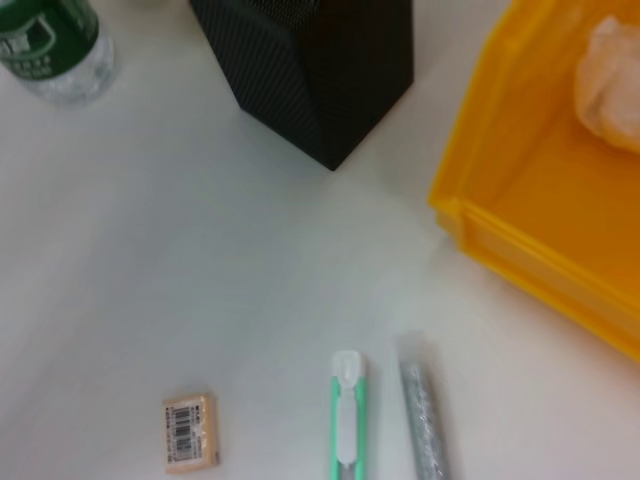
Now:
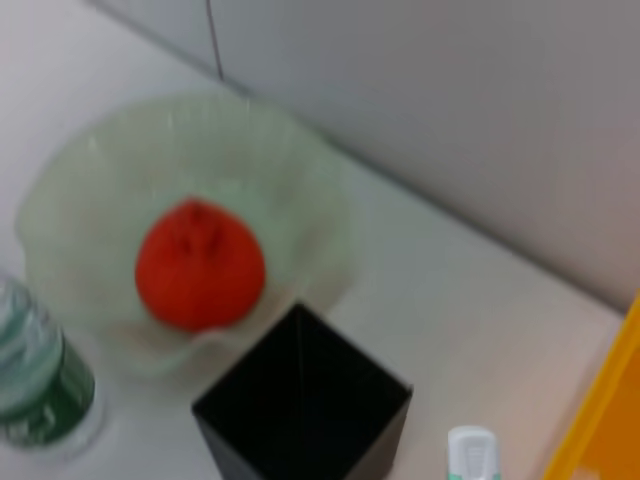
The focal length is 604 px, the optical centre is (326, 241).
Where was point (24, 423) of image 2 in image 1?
[23, 35]
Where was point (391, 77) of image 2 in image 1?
out of view
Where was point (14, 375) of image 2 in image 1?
out of view
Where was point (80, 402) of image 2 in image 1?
[81, 26]
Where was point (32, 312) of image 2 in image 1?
out of view
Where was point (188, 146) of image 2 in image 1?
out of view
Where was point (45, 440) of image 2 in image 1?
[53, 66]
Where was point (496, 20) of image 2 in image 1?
out of view
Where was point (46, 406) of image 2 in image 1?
[40, 17]
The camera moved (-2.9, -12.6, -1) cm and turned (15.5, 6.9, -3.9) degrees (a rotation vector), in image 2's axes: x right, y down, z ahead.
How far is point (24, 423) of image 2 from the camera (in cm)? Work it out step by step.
Match in image 1: (23, 35)
Lens distortion: small
With the camera's turn undone = (23, 35) rotated by (-15.5, -6.9, 3.9) degrees = (-43, 176)
Shift in y = 176 - 423 = -247 px
Pixels from centre = 176 - 241 = -65 px
Depth = (focal length * move down - pixels from centre * move ahead) / shift = (604 * (-12.6) - (-65) * (-1)) / (-247) = (-7610.4 - 65) / (-247) = -7675.4 / (-247) = 31.1 cm
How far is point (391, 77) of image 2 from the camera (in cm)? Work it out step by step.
Match in image 1: out of view, so can't triangulate
Estimated depth: about 41.8 cm
